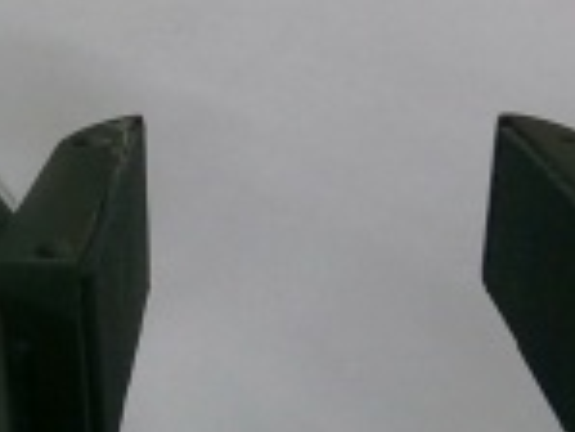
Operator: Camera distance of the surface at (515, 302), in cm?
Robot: 9.7
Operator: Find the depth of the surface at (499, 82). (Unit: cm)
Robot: 23.4
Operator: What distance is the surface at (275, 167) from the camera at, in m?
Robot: 0.231
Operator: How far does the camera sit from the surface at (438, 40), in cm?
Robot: 24.8
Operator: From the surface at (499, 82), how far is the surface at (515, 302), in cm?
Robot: 14.8
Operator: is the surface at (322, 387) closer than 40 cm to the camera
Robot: yep
